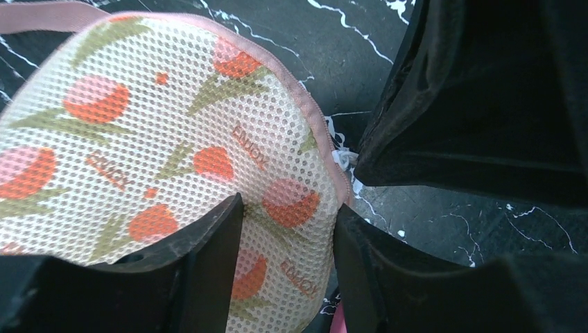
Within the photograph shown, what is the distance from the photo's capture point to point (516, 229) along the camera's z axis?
7.50 inches

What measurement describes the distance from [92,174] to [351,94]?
14.6cm

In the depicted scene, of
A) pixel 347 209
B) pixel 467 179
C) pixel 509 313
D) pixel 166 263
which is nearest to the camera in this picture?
pixel 509 313

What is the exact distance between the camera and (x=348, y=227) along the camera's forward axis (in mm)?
106

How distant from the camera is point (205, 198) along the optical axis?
0.146 metres

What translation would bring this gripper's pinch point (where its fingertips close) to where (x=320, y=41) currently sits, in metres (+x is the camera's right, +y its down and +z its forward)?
(0.021, -0.097, 0.034)

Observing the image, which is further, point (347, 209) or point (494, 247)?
point (494, 247)

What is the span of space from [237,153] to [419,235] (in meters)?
0.126

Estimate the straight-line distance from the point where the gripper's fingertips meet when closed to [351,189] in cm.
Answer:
5.2

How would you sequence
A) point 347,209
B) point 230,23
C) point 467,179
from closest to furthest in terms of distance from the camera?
point 467,179 < point 347,209 < point 230,23

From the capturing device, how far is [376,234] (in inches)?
3.81

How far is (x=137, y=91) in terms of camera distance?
0.443 ft

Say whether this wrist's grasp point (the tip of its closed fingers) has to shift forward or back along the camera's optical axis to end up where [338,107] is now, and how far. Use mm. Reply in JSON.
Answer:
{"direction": "forward", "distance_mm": 35}

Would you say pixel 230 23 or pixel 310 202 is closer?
pixel 310 202

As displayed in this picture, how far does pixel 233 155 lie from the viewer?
138 mm

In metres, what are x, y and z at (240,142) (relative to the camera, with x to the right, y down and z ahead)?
(-0.021, -0.012, 0.134)

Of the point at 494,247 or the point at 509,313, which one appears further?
the point at 494,247

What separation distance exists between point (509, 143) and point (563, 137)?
11 millimetres

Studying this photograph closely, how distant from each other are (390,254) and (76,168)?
5.46 inches

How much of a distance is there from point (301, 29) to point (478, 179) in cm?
13.3

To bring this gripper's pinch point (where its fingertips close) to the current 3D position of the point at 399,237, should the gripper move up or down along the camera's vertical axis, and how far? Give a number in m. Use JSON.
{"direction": "down", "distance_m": 0.024}

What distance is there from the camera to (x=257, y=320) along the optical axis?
0.137 meters

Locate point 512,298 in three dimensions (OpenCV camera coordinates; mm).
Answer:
(24, 14, 32)

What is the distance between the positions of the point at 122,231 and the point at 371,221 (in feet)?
0.452

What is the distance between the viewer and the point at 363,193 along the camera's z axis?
185mm

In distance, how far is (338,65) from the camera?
184mm

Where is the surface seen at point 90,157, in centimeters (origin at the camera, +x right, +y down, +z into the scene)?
(-9.2, -0.5, 13.7)
